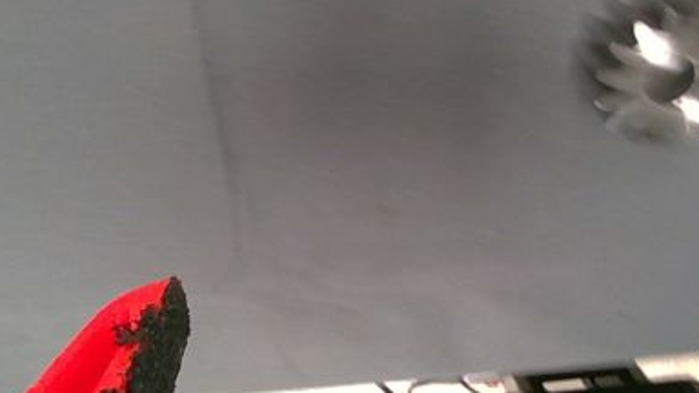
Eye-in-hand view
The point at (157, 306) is 0.125 m above the table.
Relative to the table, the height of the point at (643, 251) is 0.000 m.
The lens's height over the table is 0.190 m.
